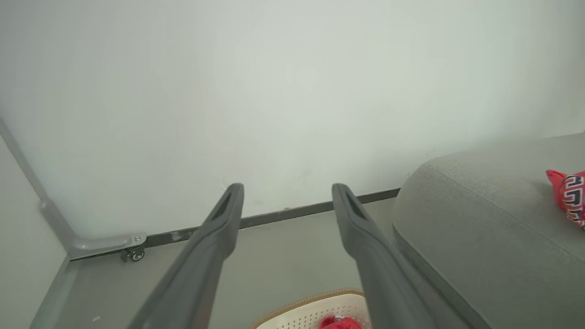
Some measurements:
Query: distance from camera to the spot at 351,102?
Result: Roughly 719 millimeters
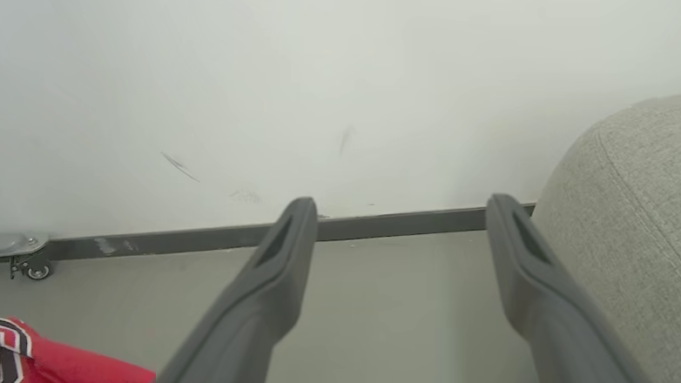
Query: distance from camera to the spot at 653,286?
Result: Roughly 204 millimeters
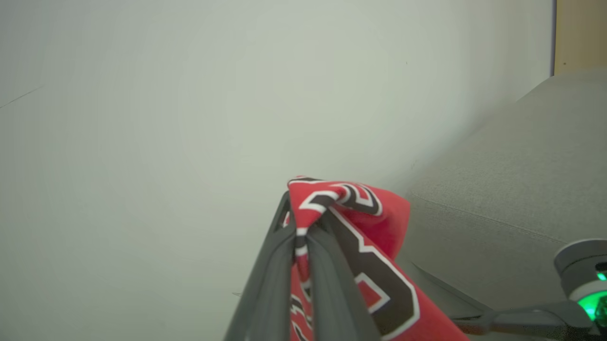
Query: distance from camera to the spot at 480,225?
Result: Roughly 455 millimeters
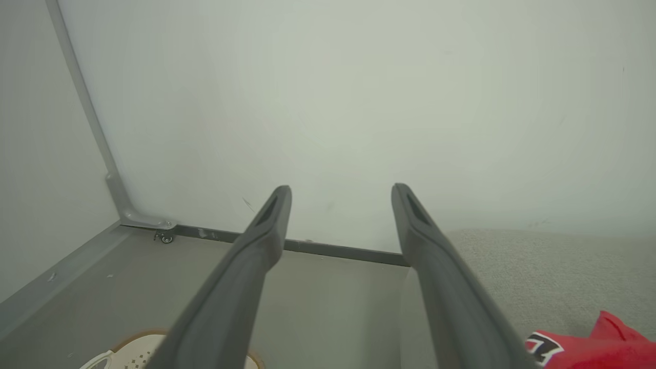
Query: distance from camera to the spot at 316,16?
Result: Roughly 531 millimeters
